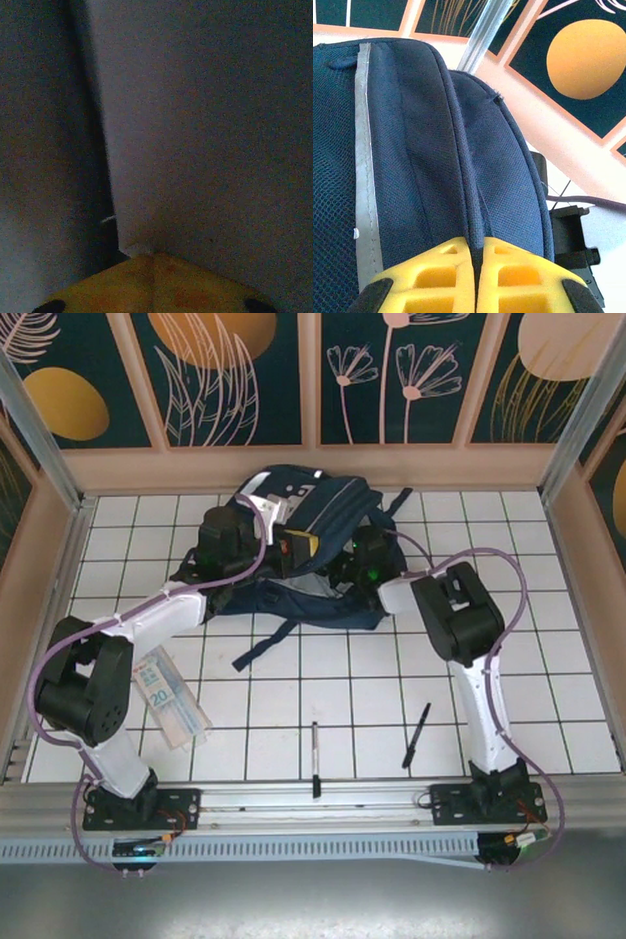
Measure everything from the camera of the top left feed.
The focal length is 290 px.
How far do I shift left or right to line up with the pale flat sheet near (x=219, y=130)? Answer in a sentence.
To line the gripper up with the pale flat sheet near (x=219, y=130), it needs to move 1.5 cm right.

